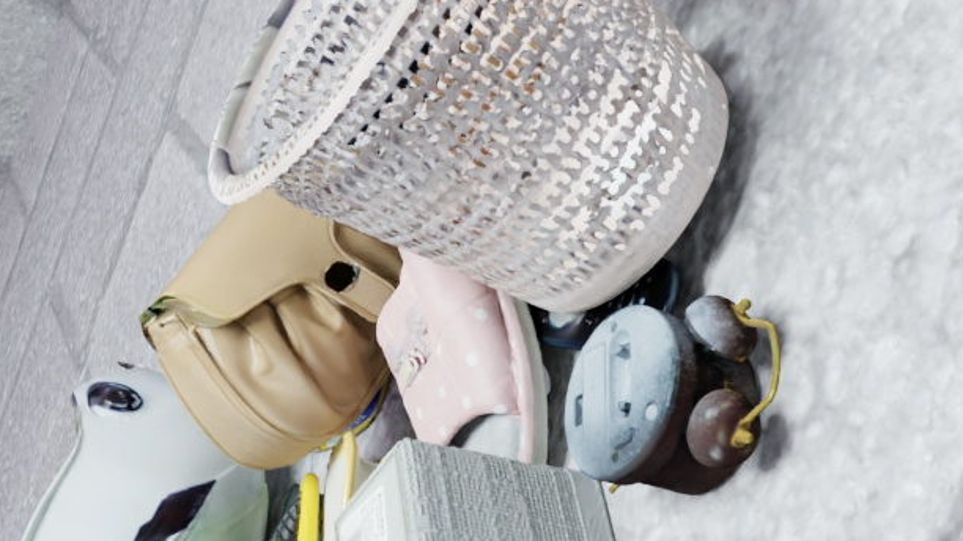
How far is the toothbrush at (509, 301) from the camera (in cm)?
85.6
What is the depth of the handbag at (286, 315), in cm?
91.7
